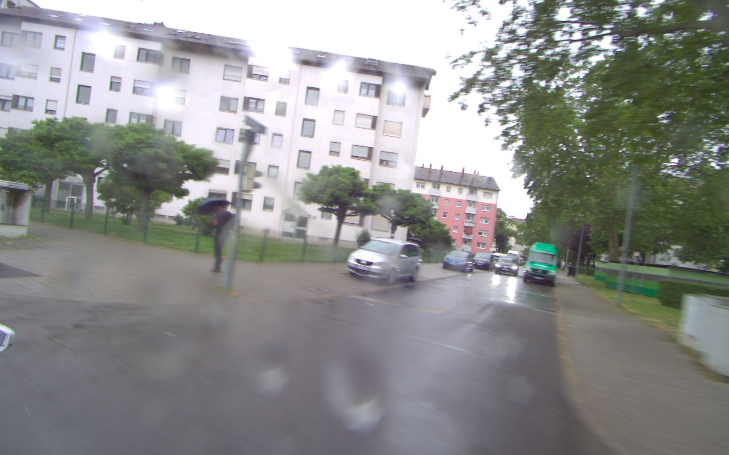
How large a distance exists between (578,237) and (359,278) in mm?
54513

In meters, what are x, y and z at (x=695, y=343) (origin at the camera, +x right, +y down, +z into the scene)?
(6.74, 2.09, 7.67)

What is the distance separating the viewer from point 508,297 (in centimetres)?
1480

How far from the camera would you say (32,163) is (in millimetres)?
19743

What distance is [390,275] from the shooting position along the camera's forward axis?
13.9 metres

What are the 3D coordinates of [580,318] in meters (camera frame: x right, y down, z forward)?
(6.56, 2.38, 11.47)

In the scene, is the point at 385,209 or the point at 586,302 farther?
the point at 385,209

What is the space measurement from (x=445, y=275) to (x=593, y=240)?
158ft

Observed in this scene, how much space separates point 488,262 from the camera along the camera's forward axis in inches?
1437

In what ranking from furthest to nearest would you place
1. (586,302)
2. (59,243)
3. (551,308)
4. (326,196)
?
(326,196) > (586,302) > (551,308) > (59,243)

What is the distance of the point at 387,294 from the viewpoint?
11767 mm

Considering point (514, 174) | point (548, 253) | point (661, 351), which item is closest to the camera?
point (661, 351)

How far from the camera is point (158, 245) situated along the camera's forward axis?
45.5 ft

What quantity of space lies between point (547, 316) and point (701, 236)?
31936mm

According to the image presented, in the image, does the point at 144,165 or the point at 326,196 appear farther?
the point at 326,196

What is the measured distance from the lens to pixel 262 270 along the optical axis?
38.3 feet

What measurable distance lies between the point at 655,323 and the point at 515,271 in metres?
21.3

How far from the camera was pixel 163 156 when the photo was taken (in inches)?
621

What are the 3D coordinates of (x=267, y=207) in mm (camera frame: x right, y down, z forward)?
(-8694, -2618, 33173)

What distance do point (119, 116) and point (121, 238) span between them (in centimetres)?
2367

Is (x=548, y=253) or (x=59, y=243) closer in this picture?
(x=59, y=243)

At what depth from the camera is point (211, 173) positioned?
59.8ft

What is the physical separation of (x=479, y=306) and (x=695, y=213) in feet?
86.7
